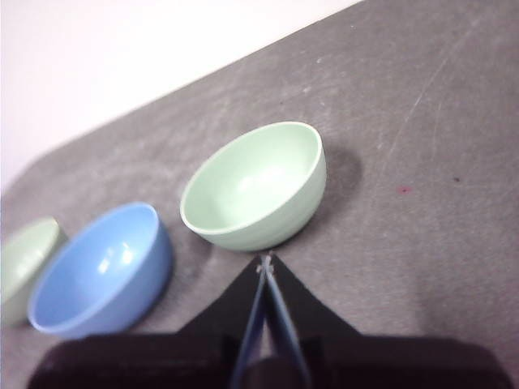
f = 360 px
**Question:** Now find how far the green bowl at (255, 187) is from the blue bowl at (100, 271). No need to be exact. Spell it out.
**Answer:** nineteen centimetres

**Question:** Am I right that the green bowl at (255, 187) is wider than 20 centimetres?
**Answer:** nope

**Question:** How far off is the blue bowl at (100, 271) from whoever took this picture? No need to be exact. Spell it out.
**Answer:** thirty-nine centimetres

